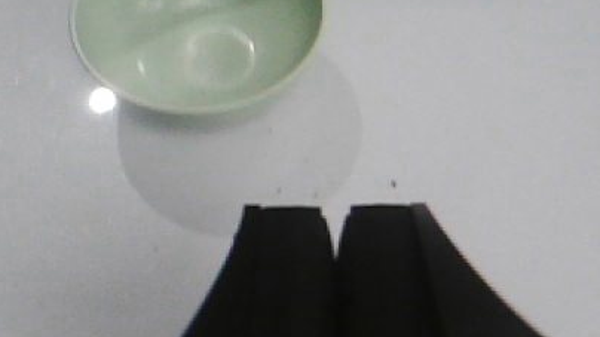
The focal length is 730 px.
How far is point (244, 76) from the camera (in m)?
0.445
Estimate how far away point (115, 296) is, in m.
0.365
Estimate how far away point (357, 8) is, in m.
0.480
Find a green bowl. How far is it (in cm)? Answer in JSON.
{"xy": [199, 20], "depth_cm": 46.7}
